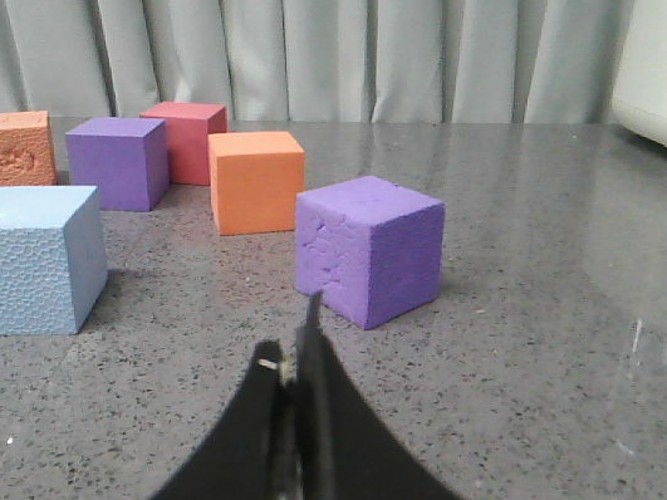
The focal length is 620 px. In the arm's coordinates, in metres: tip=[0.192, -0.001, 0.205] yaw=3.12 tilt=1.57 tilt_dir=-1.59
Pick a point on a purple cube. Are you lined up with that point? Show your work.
Purple cube: pixel (371, 248)
Where the gripper would land if lowered straight down: below the image
Offset right in the image ≈ 0.037 m
Offset up in the image ≈ 0.181 m
Image right, in the arm's axes = (cos(yaw), sin(yaw)) = (cos(3.12), sin(3.12)) = (-1.000, 0.022)
Image up, in the arm's axes = (-sin(yaw), cos(yaw)) = (-0.022, -1.000)
Move = offset right × image right + offset up × image up = 0.037 × (-1.000, 0.022) + 0.181 × (-0.022, -1.000) = (-0.041, -0.180) m
New position = tip + move = (0.192, -0.001) + (-0.041, -0.180) = (0.151, -0.181) m
Distance to move = √((-0.041)² + (-0.180)²) = 0.185 m
Lined up (within 0.02 m)? 0.185 ≥ 0.02, so no
